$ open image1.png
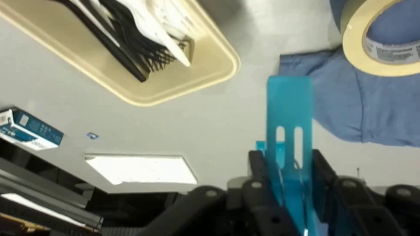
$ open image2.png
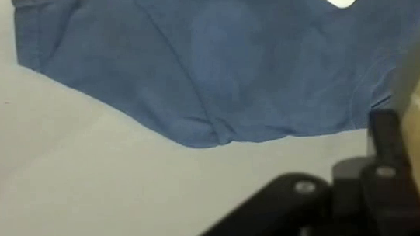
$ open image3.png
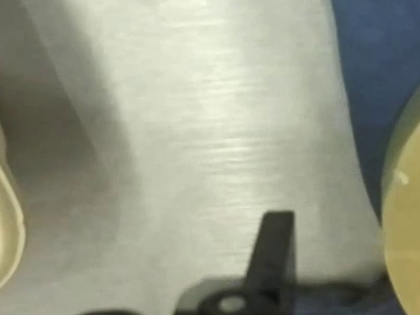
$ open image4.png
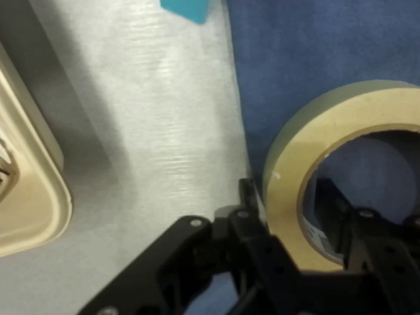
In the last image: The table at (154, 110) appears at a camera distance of 17.8 cm.
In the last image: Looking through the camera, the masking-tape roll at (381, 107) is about 13.4 cm away.
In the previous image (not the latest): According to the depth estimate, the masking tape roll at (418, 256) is 18.9 cm from the camera.
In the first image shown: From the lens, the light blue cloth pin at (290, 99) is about 16.4 cm away.
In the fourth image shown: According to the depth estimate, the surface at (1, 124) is 16.2 cm from the camera.
